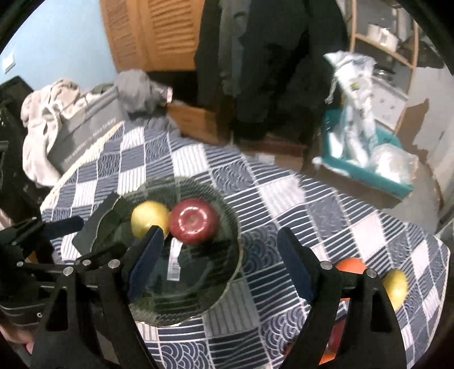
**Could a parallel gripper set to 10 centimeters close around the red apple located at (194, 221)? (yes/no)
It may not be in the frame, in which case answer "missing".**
yes

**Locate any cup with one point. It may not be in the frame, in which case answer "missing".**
missing

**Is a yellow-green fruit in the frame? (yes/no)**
yes

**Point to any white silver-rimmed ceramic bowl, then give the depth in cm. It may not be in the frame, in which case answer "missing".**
missing

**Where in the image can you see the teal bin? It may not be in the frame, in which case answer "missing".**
(366, 170)

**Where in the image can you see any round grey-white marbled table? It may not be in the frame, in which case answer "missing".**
missing

